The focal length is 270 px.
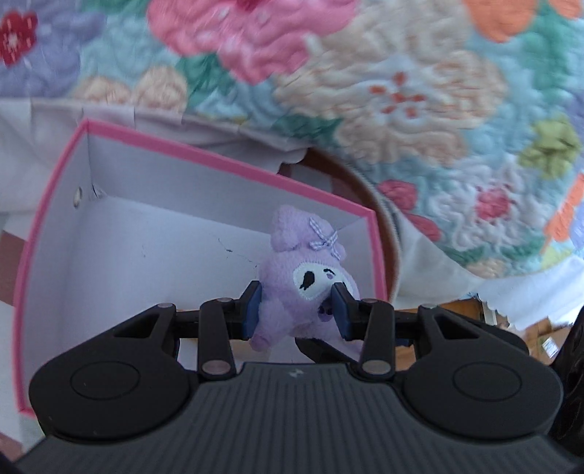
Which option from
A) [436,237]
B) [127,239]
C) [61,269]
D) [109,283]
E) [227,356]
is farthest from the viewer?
[436,237]

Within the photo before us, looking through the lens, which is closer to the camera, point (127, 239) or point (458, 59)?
point (458, 59)

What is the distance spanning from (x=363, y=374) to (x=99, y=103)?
0.821 feet

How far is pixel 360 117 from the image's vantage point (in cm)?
19.3

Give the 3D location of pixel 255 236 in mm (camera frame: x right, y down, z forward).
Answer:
(-45, 13, 315)

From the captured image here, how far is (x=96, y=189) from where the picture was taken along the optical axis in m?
0.218

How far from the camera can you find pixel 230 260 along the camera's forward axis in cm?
28.7

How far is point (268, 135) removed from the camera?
0.245 metres

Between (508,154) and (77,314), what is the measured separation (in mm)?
409

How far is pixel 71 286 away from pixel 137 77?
0.192 meters

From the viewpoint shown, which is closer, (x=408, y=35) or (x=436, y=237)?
(x=408, y=35)

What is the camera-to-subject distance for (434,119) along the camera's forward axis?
172 millimetres

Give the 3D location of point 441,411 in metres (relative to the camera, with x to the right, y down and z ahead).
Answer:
(0.031, 0.039, 0.040)

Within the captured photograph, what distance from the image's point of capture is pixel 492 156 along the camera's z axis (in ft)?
0.617

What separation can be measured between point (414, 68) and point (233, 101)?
0.477 ft

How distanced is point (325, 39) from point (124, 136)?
157 millimetres

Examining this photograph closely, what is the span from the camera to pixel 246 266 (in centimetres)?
29.5

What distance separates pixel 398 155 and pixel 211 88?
16.9 centimetres

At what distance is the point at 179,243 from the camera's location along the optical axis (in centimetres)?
26.2

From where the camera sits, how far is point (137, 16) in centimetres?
13.4

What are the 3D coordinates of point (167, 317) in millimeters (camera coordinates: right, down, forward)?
(-44, 32, 84)

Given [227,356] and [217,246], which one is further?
[217,246]

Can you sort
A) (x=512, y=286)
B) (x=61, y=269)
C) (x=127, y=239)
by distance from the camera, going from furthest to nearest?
(x=512, y=286)
(x=127, y=239)
(x=61, y=269)
